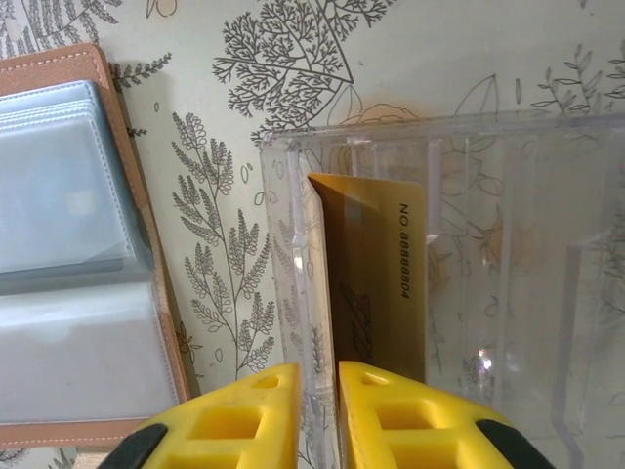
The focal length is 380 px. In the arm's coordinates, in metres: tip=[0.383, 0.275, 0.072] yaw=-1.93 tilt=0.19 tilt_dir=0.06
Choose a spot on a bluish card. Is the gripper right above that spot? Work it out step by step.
Bluish card: pixel (73, 191)
Where the gripper would land: (329, 287)
Offset right in the image ≈ -0.090 m
Offset up in the image ≈ 0.041 m
Image right, in the arm's axes = (cos(yaw), sin(yaw)) = (cos(-1.93), sin(-1.93)) = (-0.352, -0.936)
Image up, in the arm's axes = (-sin(yaw), cos(yaw)) = (0.936, -0.352)
Move = offset right × image right + offset up × image up = -0.090 × (-0.352, -0.936) + 0.041 × (0.936, -0.352) = (0.070, 0.070) m
Goal = tip + move = (0.383, 0.275) + (0.070, 0.070) = (0.453, 0.345) m
Distance to move = √(0.070² + 0.070²) = 0.099 m
Lined up (within 0.02 m)? 0.099 ≥ 0.02, so no
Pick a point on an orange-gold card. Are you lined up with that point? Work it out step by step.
Orange-gold card: pixel (376, 274)
Where the gripper would land: (329, 287)
Offset right in the image ≈ 0.014 m
Offset up in the image ≈ 0.023 m
Image right, in the arm's axes = (cos(yaw), sin(yaw)) = (cos(-1.93), sin(-1.93)) = (-0.352, -0.936)
Image up, in the arm's axes = (-sin(yaw), cos(yaw)) = (0.936, -0.352)
Move = offset right × image right + offset up × image up = 0.014 × (-0.352, -0.936) + 0.023 × (0.936, -0.352) = (0.017, -0.021) m
Goal = tip + move = (0.383, 0.275) + (0.017, -0.021) = (0.400, 0.254) m
Distance to move = √(0.017² + (-0.021)²) = 0.027 m
Lined up (within 0.02 m)? 0.027 ≥ 0.02, so no
